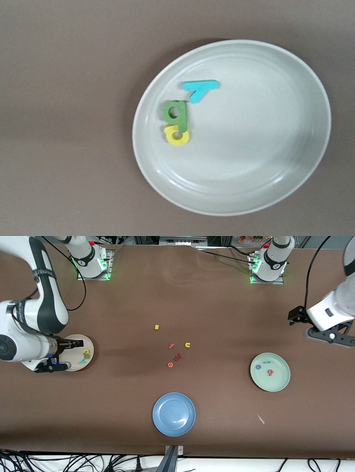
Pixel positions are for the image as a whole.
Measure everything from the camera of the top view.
**Before I do anything, I need to know how wide the beige plate at (260, 143) is. Roughly is fine. Answer in a sentence.**
The beige plate at (260, 143) has a width of 196 mm.

**Say the depth of the beige plate at (260, 143). Roughly is fine. Answer in a sentence.**
Along the camera's viewing axis, the beige plate at (260, 143) is 350 mm out.

